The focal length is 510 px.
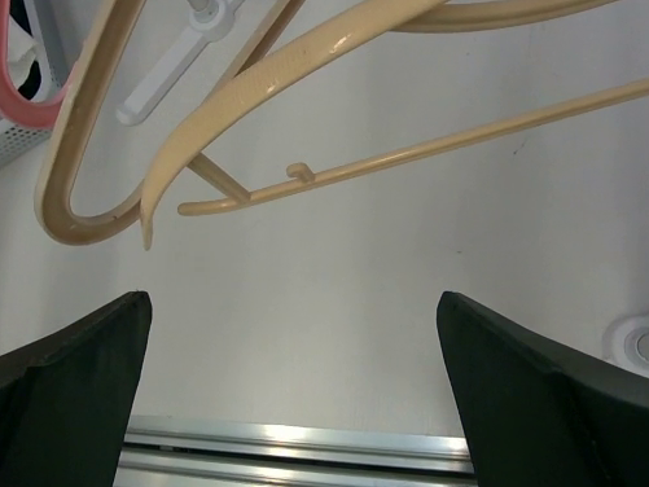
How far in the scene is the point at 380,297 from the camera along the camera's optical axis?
21.89 inches

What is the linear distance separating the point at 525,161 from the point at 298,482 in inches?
16.42

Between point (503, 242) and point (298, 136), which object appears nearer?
point (503, 242)

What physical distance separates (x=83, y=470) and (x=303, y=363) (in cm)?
47.1

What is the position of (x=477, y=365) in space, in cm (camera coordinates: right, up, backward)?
(3.5, -2.8, -11.9)

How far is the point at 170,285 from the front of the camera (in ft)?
2.060

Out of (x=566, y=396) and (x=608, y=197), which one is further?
(x=608, y=197)

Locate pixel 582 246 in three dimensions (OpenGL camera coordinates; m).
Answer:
(0.255, -0.003, -0.514)

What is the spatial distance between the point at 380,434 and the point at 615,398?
0.490 m

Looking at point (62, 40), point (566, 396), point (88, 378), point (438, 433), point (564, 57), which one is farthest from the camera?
point (62, 40)

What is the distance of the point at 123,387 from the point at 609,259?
1.648ft

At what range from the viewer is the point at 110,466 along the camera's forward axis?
11.7 cm

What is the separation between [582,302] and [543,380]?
469mm

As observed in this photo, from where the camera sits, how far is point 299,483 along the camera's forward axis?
1.772 ft

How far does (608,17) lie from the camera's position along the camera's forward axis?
0.550m

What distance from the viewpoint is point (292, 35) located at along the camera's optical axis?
65.2 cm

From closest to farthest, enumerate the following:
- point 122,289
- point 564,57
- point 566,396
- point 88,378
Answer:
point 566,396 < point 88,378 < point 564,57 < point 122,289

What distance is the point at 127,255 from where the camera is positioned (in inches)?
25.73

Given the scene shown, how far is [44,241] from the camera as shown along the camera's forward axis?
27.41 inches

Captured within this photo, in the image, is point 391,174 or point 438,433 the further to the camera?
point 391,174

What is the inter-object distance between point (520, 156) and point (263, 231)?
0.298 metres

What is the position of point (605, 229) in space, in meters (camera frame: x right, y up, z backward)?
(0.277, 0.014, -0.512)

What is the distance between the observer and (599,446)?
0.236 feet
